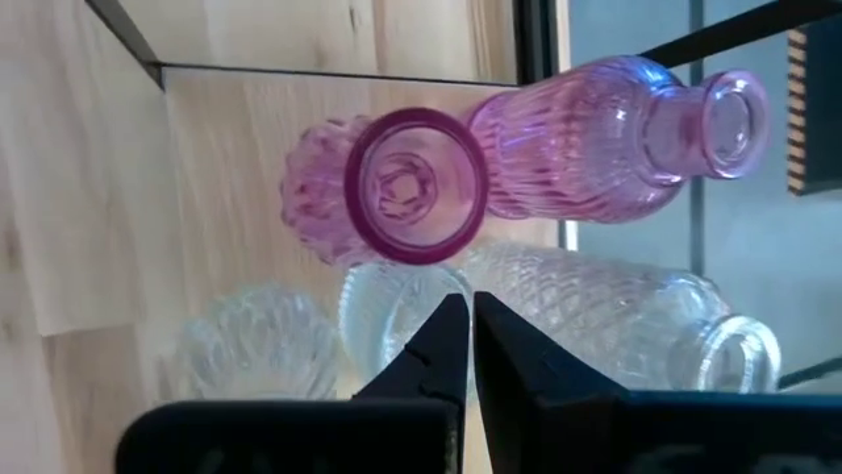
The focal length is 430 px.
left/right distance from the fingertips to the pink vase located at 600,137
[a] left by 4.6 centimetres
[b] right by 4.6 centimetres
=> [b] right by 4.6 centimetres
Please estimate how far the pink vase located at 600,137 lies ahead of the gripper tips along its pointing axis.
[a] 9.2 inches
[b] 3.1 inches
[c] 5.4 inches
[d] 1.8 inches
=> [d] 1.8 inches
